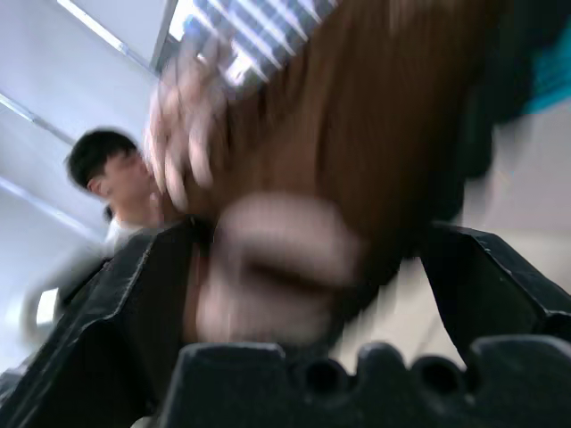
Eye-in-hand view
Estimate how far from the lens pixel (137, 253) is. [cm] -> Looks like 7.0 cm.
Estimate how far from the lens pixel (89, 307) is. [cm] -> Looks like 5.9 cm.
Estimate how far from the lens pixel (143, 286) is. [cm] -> Looks like 6.5 cm.
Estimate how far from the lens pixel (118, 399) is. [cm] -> Looks like 6.1 cm.
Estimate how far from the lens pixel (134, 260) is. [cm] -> Looks like 6.8 cm.
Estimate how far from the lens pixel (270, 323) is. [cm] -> Looks like 10.3 cm.
